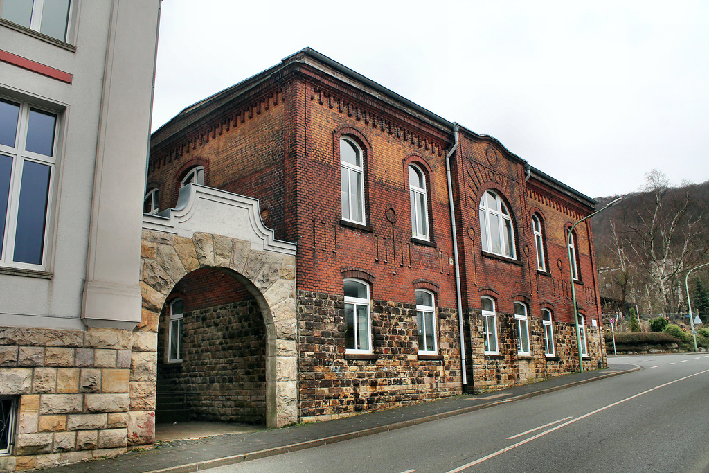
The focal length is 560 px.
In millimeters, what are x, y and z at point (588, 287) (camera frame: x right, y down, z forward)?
(11788, 2585, 28219)

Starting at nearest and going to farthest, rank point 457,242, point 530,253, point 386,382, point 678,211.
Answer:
point 386,382 < point 457,242 < point 530,253 < point 678,211

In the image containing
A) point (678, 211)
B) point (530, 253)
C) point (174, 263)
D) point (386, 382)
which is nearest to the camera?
point (174, 263)

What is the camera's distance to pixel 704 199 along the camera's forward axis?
204ft

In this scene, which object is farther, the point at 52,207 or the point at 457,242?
the point at 457,242

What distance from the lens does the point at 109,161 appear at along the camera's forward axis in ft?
30.8

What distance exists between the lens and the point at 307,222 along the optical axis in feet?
44.8

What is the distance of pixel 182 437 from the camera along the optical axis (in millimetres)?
11070

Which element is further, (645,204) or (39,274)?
(645,204)

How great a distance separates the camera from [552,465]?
7449mm

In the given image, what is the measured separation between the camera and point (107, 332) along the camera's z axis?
887 cm

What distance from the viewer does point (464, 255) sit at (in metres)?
18.5

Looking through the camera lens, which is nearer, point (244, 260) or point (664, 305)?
point (244, 260)

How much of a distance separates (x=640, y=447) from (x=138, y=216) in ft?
29.0

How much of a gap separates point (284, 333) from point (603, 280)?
223 feet

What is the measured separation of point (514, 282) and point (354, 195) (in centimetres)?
862

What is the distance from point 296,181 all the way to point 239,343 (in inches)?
166

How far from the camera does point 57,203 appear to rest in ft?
28.9

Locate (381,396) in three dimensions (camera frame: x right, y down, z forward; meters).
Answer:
(0.69, 4.12, 14.40)

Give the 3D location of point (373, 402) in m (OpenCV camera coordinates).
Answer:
(0.48, 4.20, 14.15)

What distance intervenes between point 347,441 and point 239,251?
14.8 ft

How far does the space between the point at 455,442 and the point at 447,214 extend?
1025 cm

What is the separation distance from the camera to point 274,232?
1361cm
